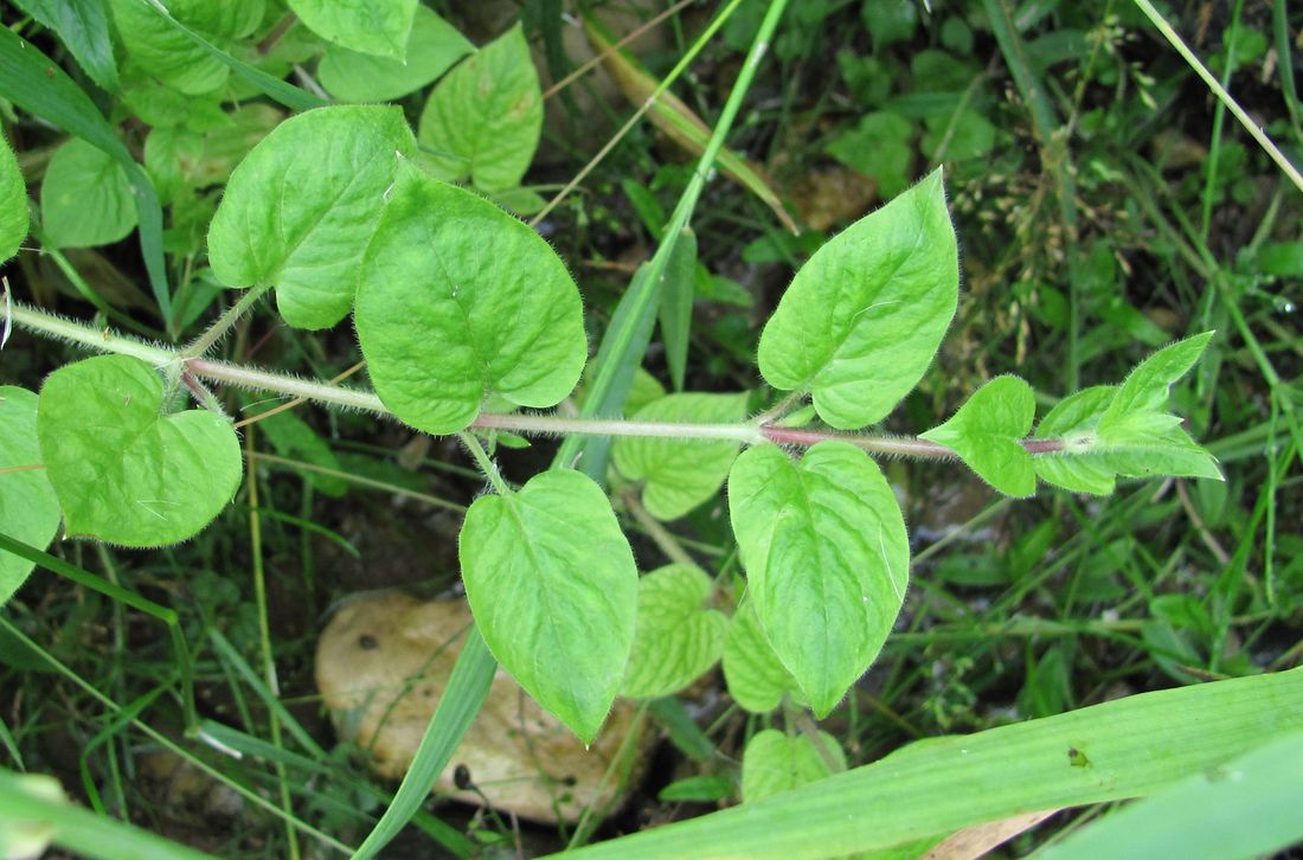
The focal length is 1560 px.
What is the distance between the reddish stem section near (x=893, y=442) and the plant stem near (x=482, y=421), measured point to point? 62 mm
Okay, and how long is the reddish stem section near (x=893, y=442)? 44 mm
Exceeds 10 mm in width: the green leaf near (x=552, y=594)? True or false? true
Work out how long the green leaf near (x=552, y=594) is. 37 mm
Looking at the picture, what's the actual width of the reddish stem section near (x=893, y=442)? 2 mm
